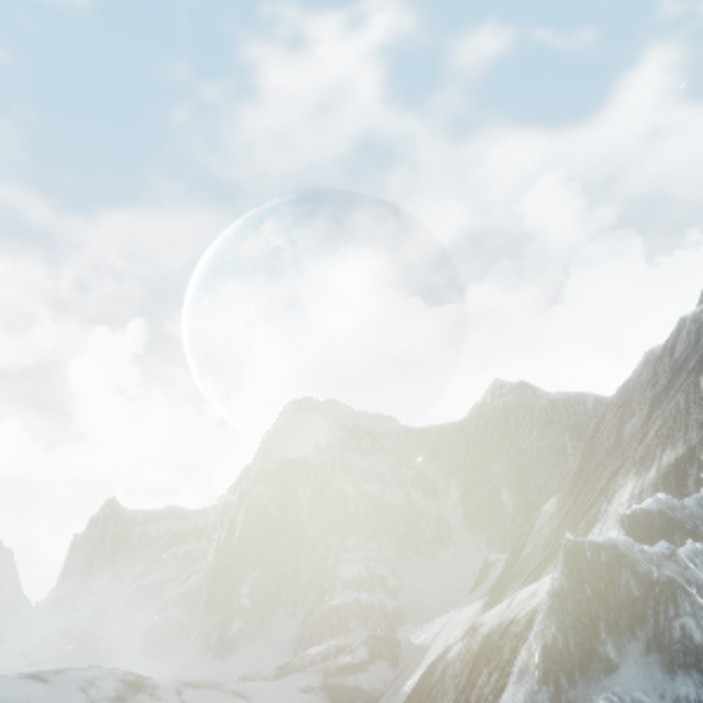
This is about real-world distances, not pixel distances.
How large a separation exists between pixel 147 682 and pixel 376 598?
22963 mm

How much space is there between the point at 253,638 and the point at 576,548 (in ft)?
131

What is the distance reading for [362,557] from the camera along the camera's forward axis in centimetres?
6378

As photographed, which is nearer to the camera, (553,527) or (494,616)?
(494,616)

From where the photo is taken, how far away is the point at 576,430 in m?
77.3

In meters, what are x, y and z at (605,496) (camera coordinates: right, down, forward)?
(13.21, 8.13, 42.11)

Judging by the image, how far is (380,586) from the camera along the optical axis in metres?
60.3

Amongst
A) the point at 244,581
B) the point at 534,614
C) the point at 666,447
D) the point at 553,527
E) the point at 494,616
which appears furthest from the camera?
the point at 244,581

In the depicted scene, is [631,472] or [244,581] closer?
[631,472]

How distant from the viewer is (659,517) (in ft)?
110

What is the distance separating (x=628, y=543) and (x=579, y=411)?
5209 centimetres

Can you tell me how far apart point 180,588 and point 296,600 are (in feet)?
46.8

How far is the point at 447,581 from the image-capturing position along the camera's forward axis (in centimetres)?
6356

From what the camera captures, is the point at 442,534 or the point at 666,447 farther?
the point at 442,534

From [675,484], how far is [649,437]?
490 centimetres

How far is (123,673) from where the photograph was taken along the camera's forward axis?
1490 inches

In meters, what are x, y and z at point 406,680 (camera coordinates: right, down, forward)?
(3.01, 18.68, 41.19)

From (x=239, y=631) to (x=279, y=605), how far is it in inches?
163

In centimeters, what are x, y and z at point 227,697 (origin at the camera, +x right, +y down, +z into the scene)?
(-681, 1915, 3882)

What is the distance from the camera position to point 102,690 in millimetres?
35377

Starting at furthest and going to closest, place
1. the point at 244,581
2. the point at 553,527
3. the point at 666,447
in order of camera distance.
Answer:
the point at 244,581
the point at 553,527
the point at 666,447

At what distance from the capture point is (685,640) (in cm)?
2344

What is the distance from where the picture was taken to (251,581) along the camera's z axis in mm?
65214
